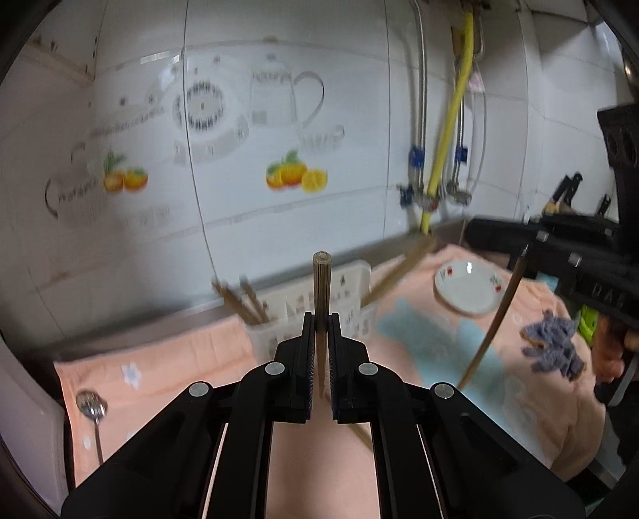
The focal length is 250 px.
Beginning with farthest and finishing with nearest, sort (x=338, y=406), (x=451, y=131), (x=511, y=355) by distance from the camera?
(x=451, y=131) > (x=511, y=355) > (x=338, y=406)

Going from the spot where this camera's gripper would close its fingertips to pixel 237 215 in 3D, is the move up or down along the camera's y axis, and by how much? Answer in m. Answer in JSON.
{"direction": "up", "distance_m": 0.095}

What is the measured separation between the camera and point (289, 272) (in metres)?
0.410

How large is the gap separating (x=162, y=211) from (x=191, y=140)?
0.324 feet

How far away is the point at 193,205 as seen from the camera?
0.288m

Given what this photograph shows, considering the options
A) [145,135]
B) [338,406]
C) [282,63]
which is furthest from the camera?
[282,63]

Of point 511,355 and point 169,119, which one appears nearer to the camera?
point 169,119

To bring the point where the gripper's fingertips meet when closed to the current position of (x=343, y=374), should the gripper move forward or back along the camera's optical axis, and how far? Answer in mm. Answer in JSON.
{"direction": "back", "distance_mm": 52}

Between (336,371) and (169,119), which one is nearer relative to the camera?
(336,371)

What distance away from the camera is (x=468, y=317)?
17.23 inches

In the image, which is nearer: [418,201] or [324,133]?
[324,133]

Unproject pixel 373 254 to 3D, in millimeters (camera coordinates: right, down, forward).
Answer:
(100, -7, 472)

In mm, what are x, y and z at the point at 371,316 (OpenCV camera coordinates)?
(74, 88, 360)

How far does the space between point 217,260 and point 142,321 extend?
0.160 meters

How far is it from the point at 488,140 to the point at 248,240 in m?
0.620

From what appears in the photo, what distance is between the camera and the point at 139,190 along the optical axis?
23.9cm

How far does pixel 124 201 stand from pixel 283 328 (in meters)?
0.262

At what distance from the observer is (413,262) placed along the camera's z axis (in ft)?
1.014

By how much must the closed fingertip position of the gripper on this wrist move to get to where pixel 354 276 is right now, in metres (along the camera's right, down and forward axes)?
(0.051, -0.006, 0.249)

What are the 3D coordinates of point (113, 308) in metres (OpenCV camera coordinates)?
(-0.324, 0.078, 0.274)

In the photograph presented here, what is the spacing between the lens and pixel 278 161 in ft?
1.059

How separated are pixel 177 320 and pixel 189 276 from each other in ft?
0.230

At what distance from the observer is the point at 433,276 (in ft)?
1.770

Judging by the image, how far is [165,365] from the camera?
0.308 metres

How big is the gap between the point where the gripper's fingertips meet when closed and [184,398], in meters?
0.084

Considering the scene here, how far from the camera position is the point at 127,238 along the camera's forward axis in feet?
0.833

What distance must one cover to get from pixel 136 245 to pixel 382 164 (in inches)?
16.54
